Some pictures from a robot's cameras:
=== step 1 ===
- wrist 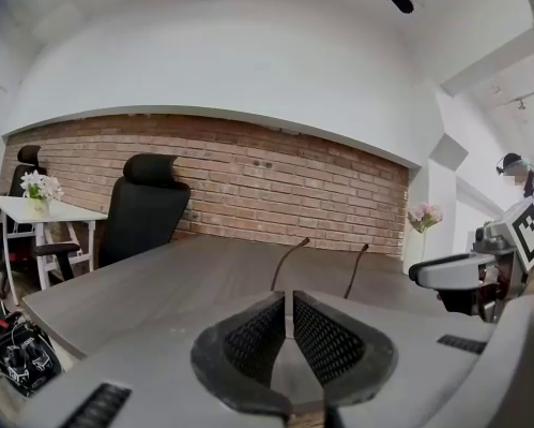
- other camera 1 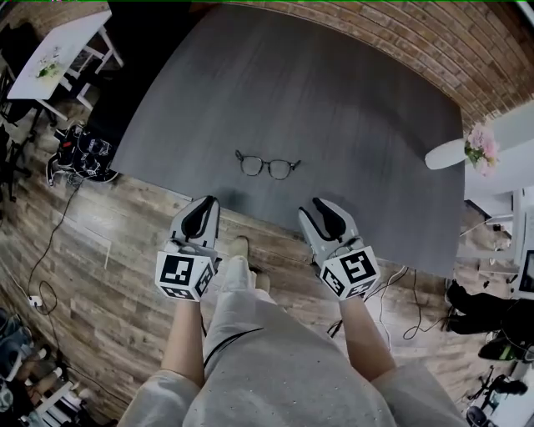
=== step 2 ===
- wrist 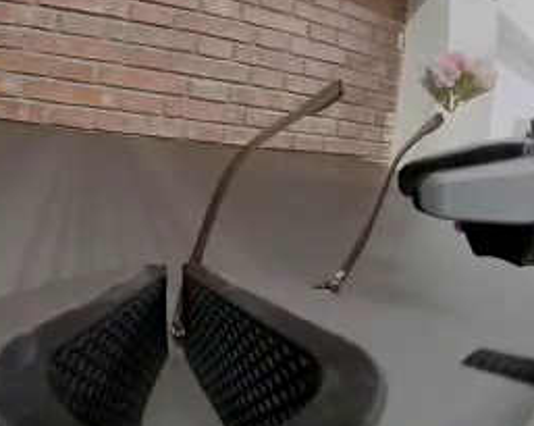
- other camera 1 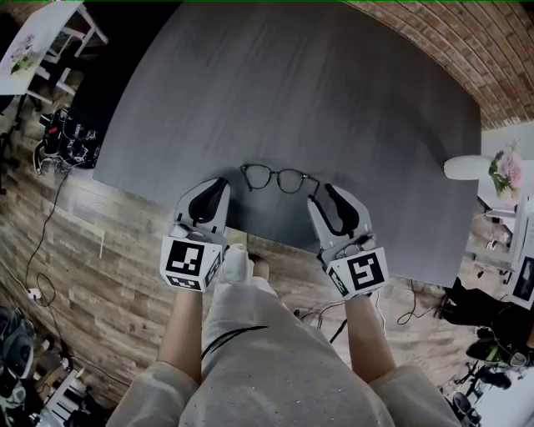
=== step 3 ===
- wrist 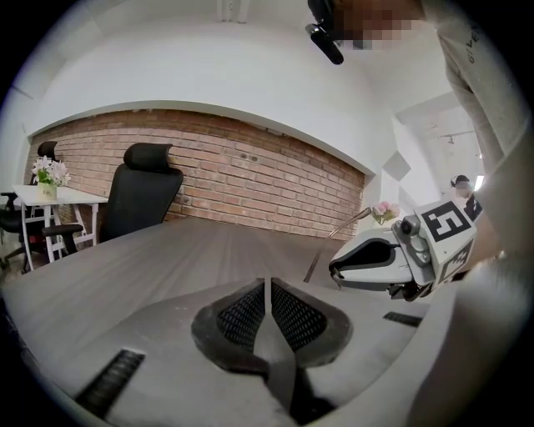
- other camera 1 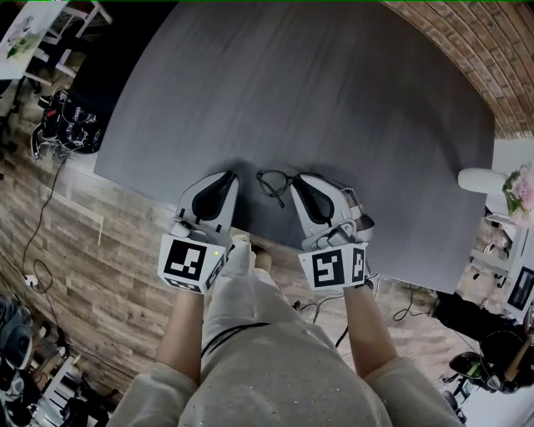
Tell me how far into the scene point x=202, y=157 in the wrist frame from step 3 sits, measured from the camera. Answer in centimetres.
71.1 centimetres
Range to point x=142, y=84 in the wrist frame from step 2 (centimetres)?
70.9 centimetres
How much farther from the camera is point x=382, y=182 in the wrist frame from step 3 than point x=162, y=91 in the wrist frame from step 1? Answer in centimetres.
15.0 centimetres
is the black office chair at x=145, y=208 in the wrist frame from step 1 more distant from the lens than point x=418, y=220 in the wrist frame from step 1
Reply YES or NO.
YES
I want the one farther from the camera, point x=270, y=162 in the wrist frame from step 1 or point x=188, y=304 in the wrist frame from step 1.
Point x=270, y=162 in the wrist frame from step 1
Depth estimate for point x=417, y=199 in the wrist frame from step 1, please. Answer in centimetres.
87.5 centimetres
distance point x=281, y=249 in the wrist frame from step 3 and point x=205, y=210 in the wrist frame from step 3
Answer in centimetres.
54.1 centimetres
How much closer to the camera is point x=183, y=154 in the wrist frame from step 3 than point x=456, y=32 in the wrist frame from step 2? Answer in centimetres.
32.7 centimetres
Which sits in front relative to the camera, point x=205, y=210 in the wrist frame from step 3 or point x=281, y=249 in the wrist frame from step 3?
Point x=281, y=249 in the wrist frame from step 3
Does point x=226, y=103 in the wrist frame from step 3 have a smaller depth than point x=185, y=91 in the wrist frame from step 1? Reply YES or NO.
YES
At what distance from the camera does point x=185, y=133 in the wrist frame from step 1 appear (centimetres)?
90.5 centimetres
